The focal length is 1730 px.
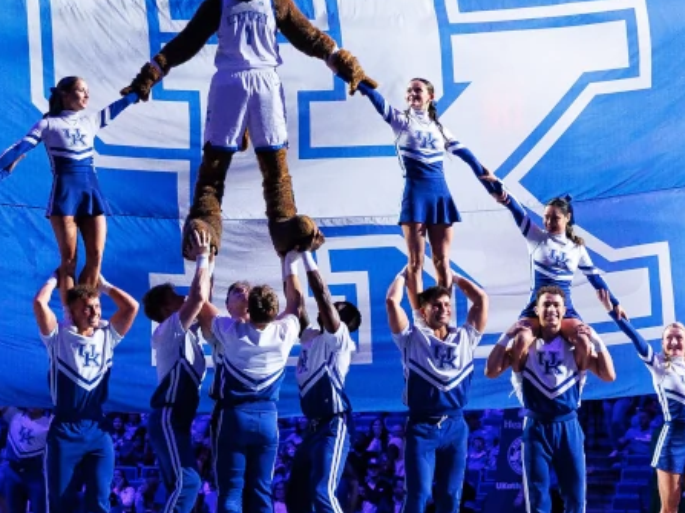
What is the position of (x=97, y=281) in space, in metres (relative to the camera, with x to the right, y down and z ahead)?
(-1.66, 0.17, 11.63)

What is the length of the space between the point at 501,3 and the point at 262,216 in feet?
8.62

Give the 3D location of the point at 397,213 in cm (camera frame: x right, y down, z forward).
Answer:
(44, -35, 1401)

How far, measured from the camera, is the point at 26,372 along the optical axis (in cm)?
1317

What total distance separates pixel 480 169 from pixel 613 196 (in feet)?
7.96

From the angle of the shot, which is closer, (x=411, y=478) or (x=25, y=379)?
(x=411, y=478)

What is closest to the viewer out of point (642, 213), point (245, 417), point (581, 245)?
point (245, 417)

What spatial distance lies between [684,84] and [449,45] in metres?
1.88

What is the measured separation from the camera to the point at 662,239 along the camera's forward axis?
1364cm

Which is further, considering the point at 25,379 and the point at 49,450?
the point at 25,379

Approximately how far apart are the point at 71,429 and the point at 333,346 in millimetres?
1593

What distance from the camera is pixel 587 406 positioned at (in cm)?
1791

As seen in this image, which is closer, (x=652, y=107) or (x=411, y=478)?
(x=411, y=478)

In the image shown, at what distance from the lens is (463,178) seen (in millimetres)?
13956

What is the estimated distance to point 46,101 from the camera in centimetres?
1368

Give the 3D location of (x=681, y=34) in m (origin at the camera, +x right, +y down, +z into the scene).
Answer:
(2.70, -1.78, 13.94)

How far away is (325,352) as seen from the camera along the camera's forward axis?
397 inches

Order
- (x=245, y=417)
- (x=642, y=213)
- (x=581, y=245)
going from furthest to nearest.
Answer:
1. (x=642, y=213)
2. (x=581, y=245)
3. (x=245, y=417)

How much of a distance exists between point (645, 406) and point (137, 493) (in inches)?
217

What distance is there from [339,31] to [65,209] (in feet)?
11.7

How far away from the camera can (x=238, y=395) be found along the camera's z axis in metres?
9.60

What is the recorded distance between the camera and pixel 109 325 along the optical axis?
10373 mm

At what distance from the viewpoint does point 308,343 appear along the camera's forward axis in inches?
402
